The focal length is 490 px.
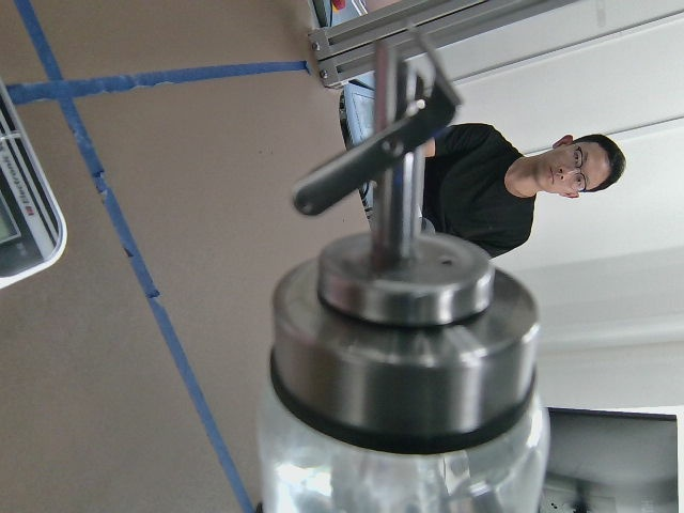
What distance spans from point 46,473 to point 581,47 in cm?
247.7

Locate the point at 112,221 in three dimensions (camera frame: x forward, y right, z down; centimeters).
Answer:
(29.1, -13.6, -2.0)

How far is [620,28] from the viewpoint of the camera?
6.853ft

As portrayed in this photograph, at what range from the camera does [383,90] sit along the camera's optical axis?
17.7 cm

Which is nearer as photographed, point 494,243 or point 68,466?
point 68,466

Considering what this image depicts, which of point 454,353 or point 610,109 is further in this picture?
point 610,109

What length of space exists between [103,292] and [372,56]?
1.384 ft

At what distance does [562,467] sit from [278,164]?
2.475 ft

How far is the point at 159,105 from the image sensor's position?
34.5 cm

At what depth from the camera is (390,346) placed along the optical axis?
16.8 cm

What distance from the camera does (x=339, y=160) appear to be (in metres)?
0.18

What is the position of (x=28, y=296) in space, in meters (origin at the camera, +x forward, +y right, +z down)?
(0.238, -0.152, 0.020)

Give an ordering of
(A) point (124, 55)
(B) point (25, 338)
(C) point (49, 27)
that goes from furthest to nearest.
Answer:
1. (A) point (124, 55)
2. (C) point (49, 27)
3. (B) point (25, 338)

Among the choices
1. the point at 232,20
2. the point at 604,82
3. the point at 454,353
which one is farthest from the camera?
the point at 604,82

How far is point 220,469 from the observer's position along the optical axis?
1.111 ft

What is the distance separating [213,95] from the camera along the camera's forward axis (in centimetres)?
40.6

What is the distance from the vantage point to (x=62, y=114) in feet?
0.89

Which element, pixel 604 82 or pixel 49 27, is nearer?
pixel 49 27

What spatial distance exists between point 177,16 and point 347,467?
355 mm

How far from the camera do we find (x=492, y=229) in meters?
1.67

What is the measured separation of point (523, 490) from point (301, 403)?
0.11 m

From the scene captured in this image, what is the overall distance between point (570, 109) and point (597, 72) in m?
0.19

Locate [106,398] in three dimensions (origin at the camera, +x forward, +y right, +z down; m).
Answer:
(0.267, -0.128, 0.077)
